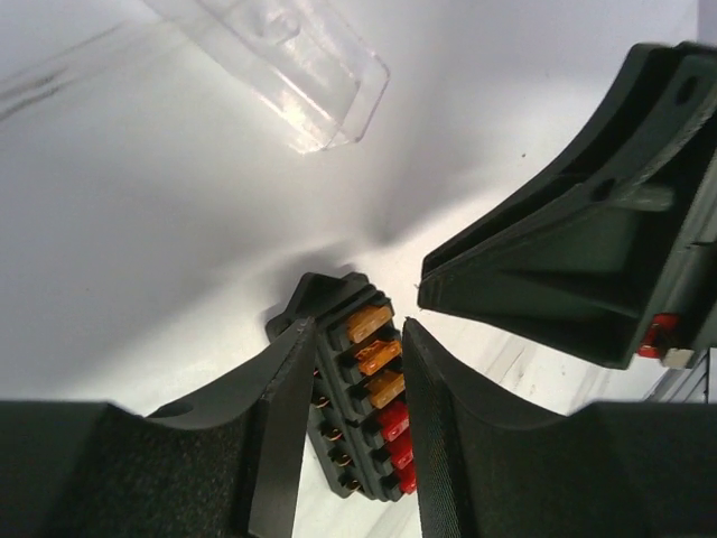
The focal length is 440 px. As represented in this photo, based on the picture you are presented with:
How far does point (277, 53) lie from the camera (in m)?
0.17

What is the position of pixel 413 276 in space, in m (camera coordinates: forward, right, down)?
(0.234, 0.029, 0.003)

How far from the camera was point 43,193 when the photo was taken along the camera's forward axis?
130 mm

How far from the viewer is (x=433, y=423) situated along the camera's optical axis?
0.288 ft

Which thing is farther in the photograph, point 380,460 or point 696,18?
point 696,18

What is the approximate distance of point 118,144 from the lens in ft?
0.46

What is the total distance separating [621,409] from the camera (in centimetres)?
3.4

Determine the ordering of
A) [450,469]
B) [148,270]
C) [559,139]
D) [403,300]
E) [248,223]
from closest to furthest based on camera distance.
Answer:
[450,469] → [148,270] → [248,223] → [403,300] → [559,139]

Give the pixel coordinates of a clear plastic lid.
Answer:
(303, 67)

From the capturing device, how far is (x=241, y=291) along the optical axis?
173 mm

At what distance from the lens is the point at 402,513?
0.802 ft

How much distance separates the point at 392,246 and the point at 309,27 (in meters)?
0.10

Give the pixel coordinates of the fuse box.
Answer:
(364, 381)

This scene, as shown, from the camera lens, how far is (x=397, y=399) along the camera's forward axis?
0.606 feet

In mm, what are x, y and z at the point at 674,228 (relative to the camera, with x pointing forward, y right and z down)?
(133, 97, -13)

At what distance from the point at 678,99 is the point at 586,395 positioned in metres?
0.32

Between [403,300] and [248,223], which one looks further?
[403,300]

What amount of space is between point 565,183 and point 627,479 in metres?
0.16
